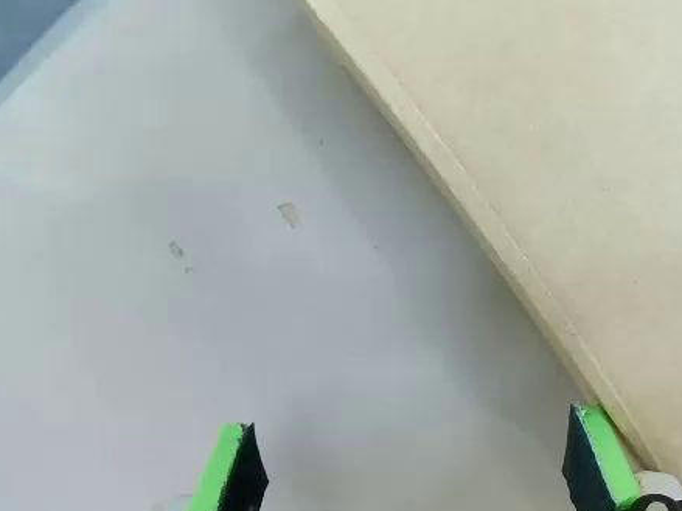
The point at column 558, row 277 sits 128 mm from the camera.
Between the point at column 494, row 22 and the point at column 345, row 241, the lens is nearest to the point at column 494, row 22.
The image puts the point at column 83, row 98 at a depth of 293 mm.
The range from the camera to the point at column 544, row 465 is 216 mm.
